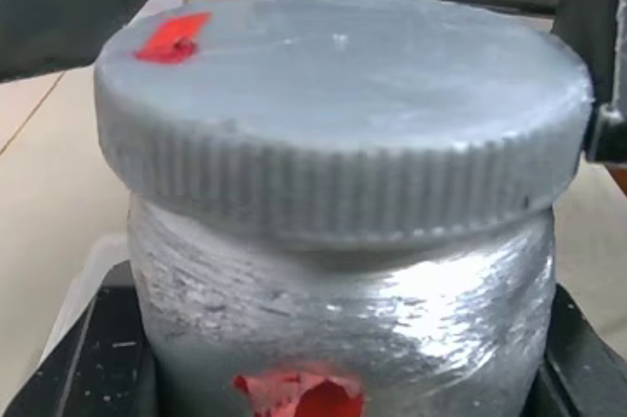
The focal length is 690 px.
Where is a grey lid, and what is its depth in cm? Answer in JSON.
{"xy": [329, 118], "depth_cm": 5.4}
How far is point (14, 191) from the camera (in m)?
0.347
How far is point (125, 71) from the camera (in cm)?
6.1
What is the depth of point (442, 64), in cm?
6.2
